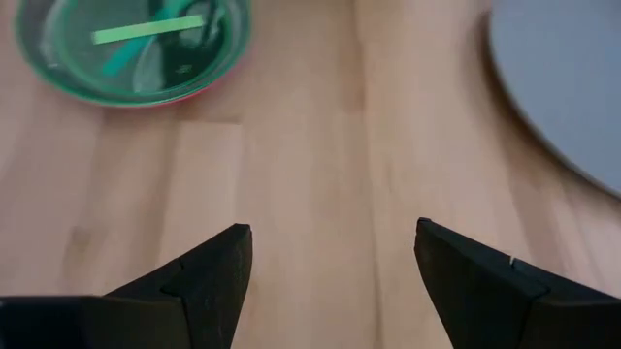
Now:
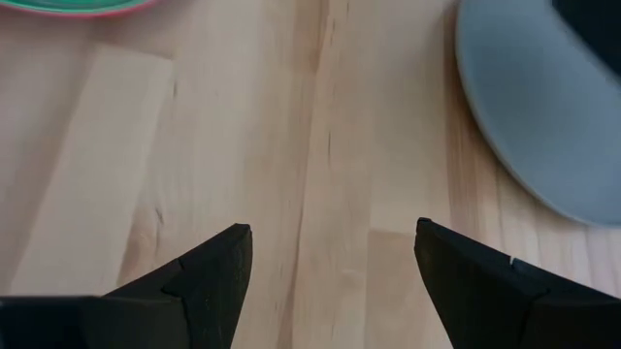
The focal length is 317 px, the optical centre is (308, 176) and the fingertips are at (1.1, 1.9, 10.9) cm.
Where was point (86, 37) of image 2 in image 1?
[172, 118]
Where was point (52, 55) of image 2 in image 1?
[149, 138]
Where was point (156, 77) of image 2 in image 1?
[229, 140]
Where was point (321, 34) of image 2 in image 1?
[363, 75]
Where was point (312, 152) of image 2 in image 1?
[375, 184]
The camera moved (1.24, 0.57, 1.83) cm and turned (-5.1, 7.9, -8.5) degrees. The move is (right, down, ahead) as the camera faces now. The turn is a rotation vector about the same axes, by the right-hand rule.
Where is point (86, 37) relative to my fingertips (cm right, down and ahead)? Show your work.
In image 1: (172, 118)
Lens distortion: small
With the camera's turn undone = (172, 118) rotated by (5.1, -7.9, 8.5) degrees = (126, 58)
Disparity in x = 126 − 86 = 40 px
Pixels from centre = 126 − 308 = -182 px
Depth = (focal length × move right − pixels from centre × move ahead) ÷ disparity = (317 × 1.24 − (-182) × 1.83) ÷ 40 = (393.08 − (-333.06)) ÷ 40 = 726.14 ÷ 40 = 18.2 cm
Right of the camera ≈ -12.9 cm
Down from the camera ≈ -8.1 cm
From the fingertips = (right, down, depth) − fingertips = (-12.9, -8.1, 18.2) − (1.1, 1.9, 10.9) = (-14.0, -10.0, 7.3) cm
Between the fingers? no
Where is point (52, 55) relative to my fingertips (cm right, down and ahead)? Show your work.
In image 1: (149, 138)
Lens distortion: small
With the camera's turn undone = (149, 138) rotated by (5.1, -7.9, 8.5) degrees = (97, 75)
Disparity in x = 97 − 52 = 45 px
Pixels from centre = 97 − 308 = -211 px
Depth = (focal length × move right − pixels from centre × move ahead) ÷ disparity = (317 × 1.24 − (-211) × 1.83) ÷ 45 = (393.08 − (-386.13)) ÷ 45 = 779.21 ÷ 45 = 17.3 cm
Right of the camera ≈ -14.2 cm
Down from the camera ≈ -6.7 cm
From the fingertips = (right, down, depth) − fingertips = (-14.2, -6.7, 17.3) − (1.1, 1.9, 10.9) = (-15.3, -8.6, 6.4) cm
Between the fingers? no
